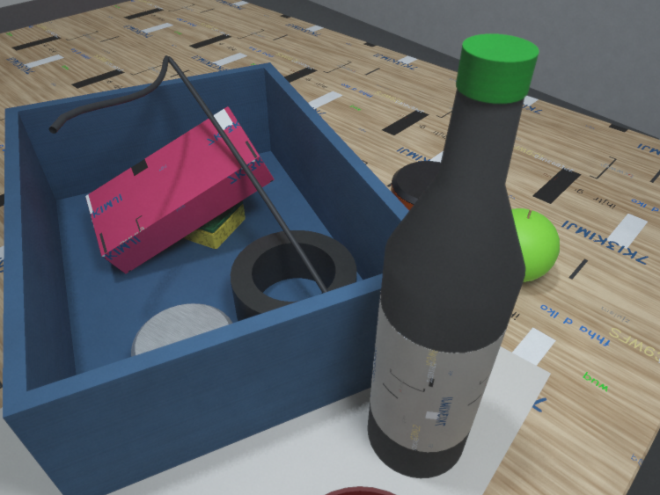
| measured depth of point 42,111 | 563mm |
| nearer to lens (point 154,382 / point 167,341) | point 154,382 |
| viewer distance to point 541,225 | 497mm |
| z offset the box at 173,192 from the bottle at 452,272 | 260mm |
